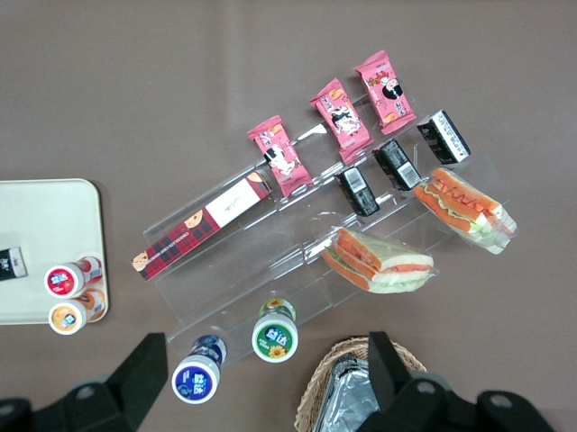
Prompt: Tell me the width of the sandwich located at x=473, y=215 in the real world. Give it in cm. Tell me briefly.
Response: The sandwich located at x=473, y=215 is approximately 5.0 cm in width.

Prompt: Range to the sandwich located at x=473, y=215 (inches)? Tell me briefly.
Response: The camera is separated from the sandwich located at x=473, y=215 by 14.7 in.

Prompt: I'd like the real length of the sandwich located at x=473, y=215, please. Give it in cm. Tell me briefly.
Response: The object referred to as the sandwich located at x=473, y=215 is roughly 13.2 cm long.

